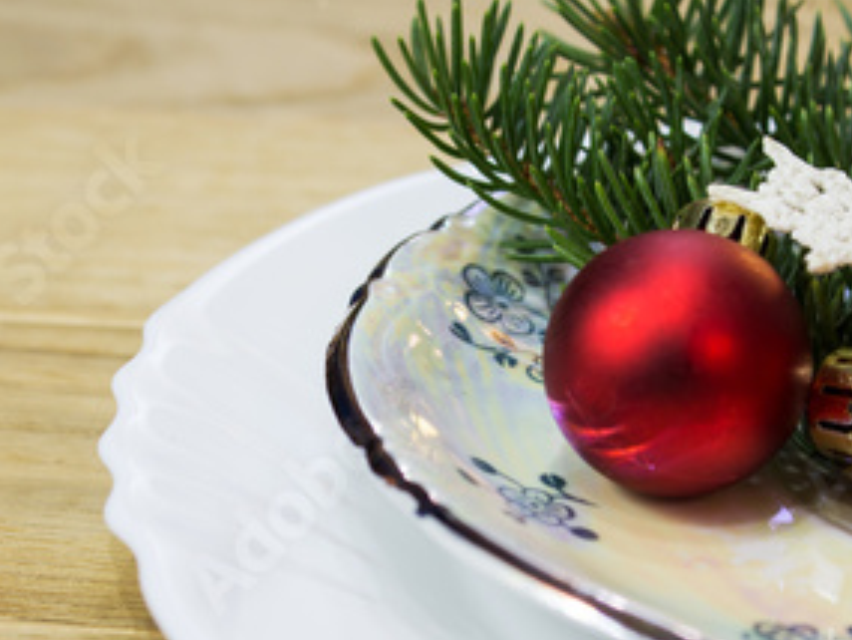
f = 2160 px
As seen in the photo, which lies farther from the camera: pixel (x=225, y=390) or the red christmas ornament at (x=677, y=363)? Return JSON. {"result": "pixel (x=225, y=390)"}
distance from camera to pixel (x=823, y=426) in cm? Return JSON. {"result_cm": 37.0}
From this vantage point, how far off is pixel (x=470, y=363) in cm? Return JSON. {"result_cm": 39.9}
What's the distance from my viewpoint to pixel (x=366, y=563) in cm? Return JSON. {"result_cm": 36.9}
